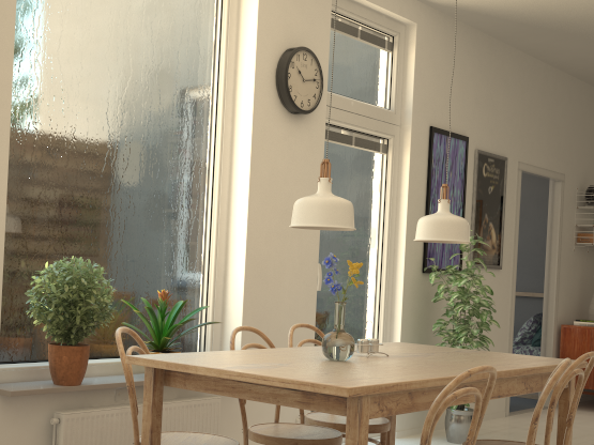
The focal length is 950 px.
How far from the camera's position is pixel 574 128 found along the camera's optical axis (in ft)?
28.5

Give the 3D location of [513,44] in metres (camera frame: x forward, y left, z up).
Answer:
(7.56, -1.65, 1.36)

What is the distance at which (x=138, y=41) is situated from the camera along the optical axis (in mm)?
4634

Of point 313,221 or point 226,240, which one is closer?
point 313,221

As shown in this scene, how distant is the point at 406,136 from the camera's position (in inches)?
253

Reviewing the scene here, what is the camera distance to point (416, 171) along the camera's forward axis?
6.48 m

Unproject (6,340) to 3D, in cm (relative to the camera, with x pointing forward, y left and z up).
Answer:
(400, 125, -51)

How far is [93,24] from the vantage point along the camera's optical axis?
4.40 metres

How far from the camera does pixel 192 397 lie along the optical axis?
4.65 metres

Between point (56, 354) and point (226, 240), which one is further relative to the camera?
point (226, 240)

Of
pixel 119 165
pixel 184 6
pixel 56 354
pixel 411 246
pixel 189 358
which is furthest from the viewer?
pixel 411 246

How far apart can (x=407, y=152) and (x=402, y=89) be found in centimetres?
43

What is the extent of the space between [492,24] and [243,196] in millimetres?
2836

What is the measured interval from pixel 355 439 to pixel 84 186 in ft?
7.12

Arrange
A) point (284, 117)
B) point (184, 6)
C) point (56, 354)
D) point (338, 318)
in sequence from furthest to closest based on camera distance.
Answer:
point (284, 117) > point (184, 6) > point (56, 354) > point (338, 318)

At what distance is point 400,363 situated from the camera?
3.46 meters

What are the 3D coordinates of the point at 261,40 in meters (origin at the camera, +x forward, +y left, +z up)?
(5.13, 0.19, 0.97)

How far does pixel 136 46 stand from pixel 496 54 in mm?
3617

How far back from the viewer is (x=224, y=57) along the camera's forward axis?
5109mm

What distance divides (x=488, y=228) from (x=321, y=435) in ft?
12.7

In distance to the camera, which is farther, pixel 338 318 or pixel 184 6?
pixel 184 6

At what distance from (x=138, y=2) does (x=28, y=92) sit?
2.74 ft

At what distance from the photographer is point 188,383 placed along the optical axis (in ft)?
10.3
